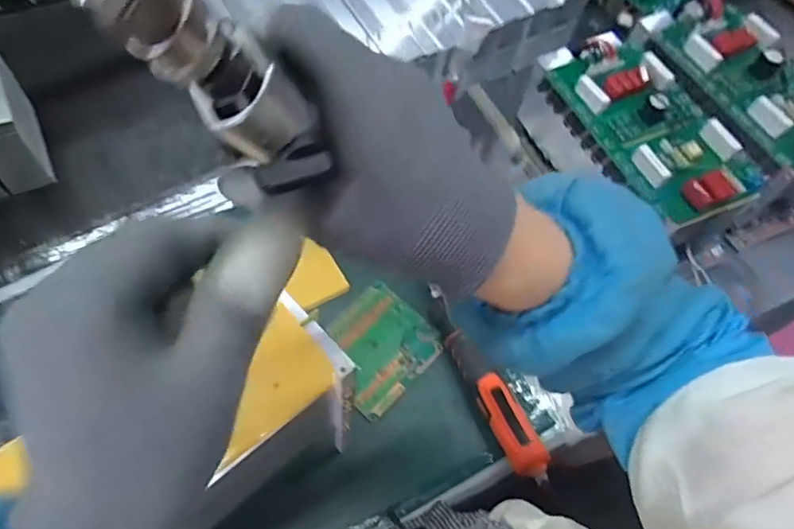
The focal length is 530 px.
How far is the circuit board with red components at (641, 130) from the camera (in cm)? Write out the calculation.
Opposite edges: (579, 51), (731, 207)
Actual size: about 26.4 cm
Size in pixels = sqrt((731 - 579)^2 + (207 - 51)^2) = 218 px
Distance = focal length * actual size / size in pixels = 530 * 26.4 / 218 = 64.2 cm
